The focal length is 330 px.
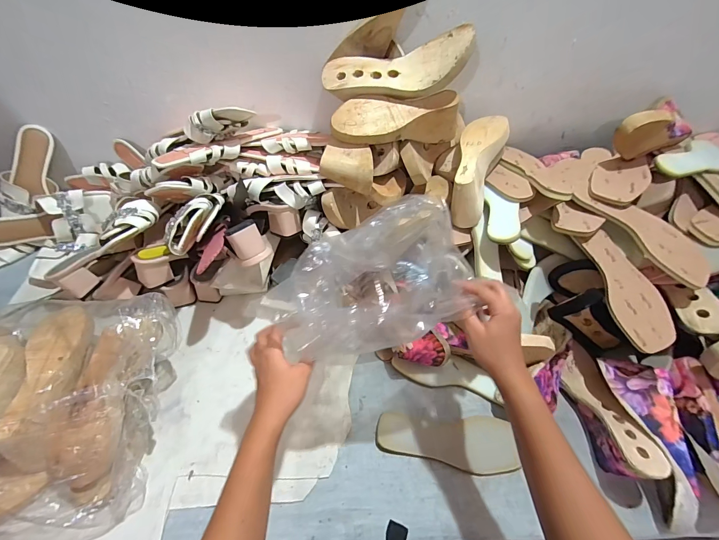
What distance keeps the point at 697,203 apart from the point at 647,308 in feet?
0.911

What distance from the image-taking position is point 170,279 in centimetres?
62.1

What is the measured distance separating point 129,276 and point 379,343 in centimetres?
49.1

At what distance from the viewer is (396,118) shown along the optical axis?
1.752ft

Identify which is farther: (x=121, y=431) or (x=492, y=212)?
(x=492, y=212)

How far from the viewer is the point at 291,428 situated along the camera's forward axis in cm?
54.0

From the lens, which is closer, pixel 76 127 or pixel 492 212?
pixel 492 212

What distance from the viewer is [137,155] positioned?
0.729m

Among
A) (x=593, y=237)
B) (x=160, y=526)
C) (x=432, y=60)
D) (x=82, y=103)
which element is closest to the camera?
(x=160, y=526)

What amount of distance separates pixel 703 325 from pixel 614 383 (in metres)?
0.158

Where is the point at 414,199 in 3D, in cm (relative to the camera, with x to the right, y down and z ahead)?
(8.8, -11.3, 53.7)

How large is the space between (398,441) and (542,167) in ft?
1.863

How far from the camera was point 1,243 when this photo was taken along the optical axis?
688mm

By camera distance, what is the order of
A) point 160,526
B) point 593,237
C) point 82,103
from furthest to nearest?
point 82,103, point 593,237, point 160,526

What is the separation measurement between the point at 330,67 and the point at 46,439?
25.93 inches

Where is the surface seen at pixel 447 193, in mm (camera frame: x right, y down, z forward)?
(171, -149, 650)

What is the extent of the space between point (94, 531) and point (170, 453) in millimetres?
112

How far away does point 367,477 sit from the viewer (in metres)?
0.510

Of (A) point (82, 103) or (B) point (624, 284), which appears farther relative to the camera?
(A) point (82, 103)

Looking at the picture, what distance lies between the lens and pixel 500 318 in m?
0.383

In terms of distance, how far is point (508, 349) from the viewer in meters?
0.376

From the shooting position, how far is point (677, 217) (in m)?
0.623

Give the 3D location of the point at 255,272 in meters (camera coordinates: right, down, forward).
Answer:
(-0.194, 0.004, 0.624)
